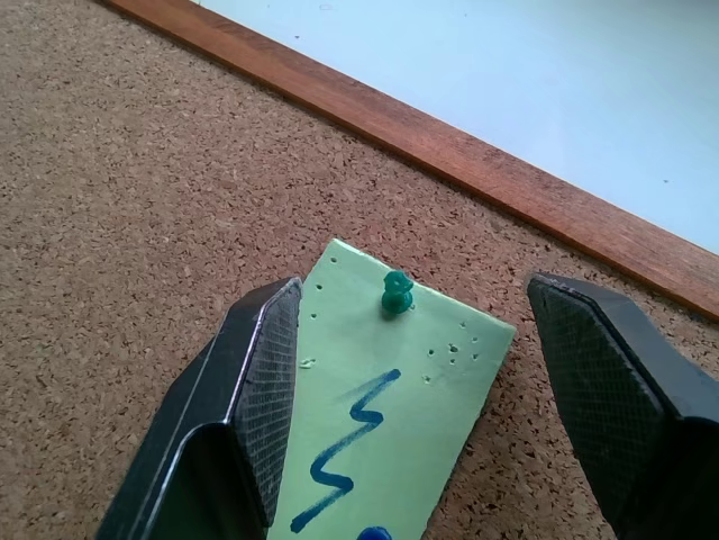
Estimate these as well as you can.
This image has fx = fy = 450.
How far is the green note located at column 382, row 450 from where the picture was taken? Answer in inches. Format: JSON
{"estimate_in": 3.7}

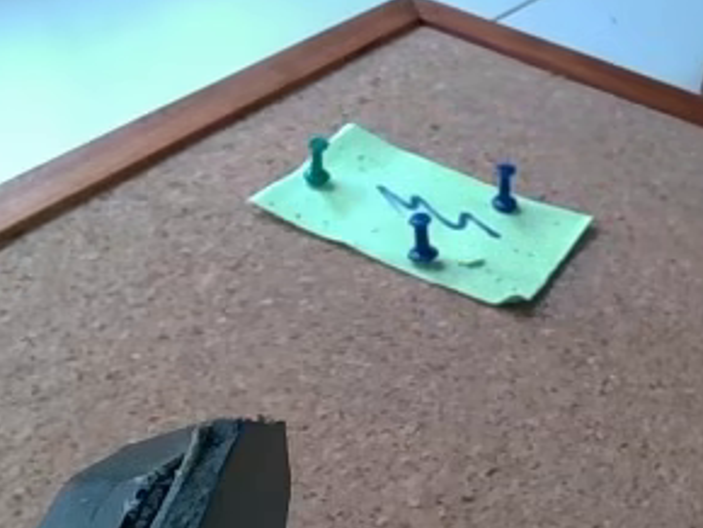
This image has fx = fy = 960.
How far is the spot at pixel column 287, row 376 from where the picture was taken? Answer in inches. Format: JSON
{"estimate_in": 8.5}

